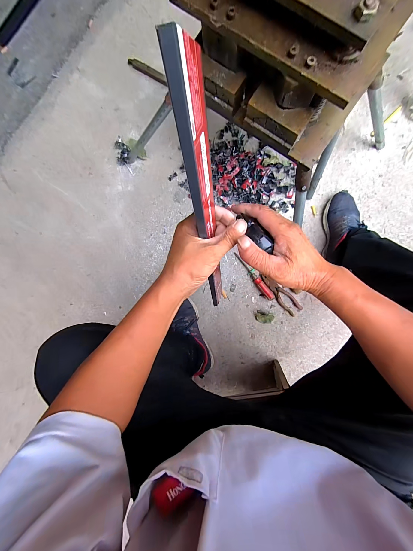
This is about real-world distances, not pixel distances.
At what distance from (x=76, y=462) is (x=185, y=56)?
345mm

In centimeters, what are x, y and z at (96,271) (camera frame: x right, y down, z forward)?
(-40.0, -1.4, 79.4)

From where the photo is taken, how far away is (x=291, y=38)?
320 millimetres

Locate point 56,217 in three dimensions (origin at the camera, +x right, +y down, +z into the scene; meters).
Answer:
(-0.552, -0.212, 0.800)

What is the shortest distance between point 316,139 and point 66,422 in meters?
0.61

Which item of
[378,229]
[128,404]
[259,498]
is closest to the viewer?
[259,498]

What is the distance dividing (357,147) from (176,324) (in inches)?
33.78

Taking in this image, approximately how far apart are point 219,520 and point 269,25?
1.968 feet

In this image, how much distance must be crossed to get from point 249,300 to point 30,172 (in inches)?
36.51

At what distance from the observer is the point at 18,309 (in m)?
0.82

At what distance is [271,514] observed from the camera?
0.19 meters

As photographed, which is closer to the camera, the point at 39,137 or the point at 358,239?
the point at 358,239

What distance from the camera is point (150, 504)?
22.0cm

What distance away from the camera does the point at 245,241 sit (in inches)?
11.10

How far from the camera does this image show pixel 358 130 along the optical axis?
750mm

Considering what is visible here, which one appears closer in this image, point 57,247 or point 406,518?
point 406,518

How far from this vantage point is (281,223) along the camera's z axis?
0.29 meters

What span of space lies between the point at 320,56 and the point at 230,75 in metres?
0.15

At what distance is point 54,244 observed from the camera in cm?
79.7

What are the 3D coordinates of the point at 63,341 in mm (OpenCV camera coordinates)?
(-228, 105, 348)

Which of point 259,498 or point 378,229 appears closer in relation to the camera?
point 259,498

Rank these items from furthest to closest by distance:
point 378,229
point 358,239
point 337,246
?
point 378,229 → point 337,246 → point 358,239

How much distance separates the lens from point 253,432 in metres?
0.29
